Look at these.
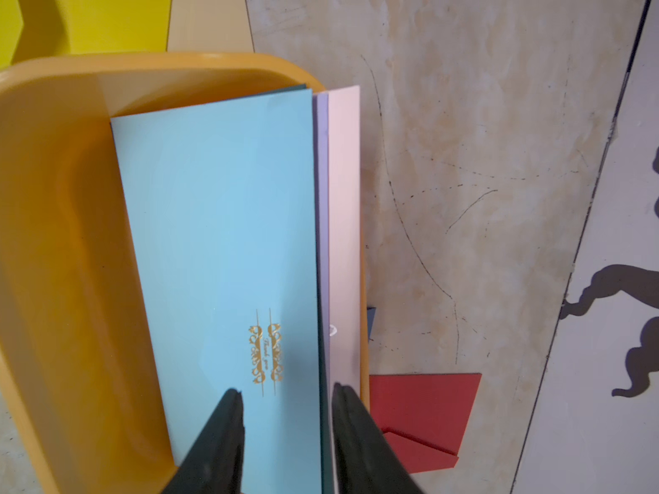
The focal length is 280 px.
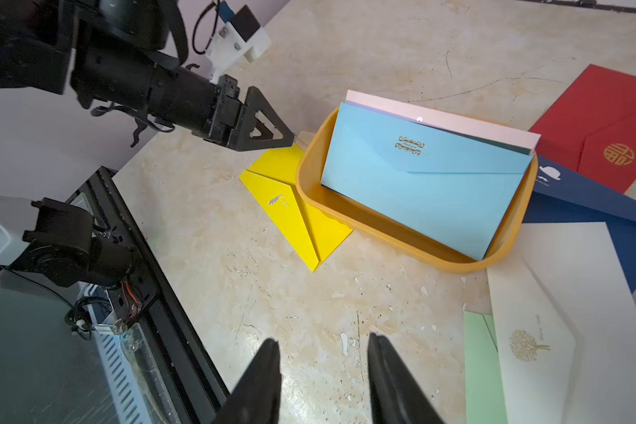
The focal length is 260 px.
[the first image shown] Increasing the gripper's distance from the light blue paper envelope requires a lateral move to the right.
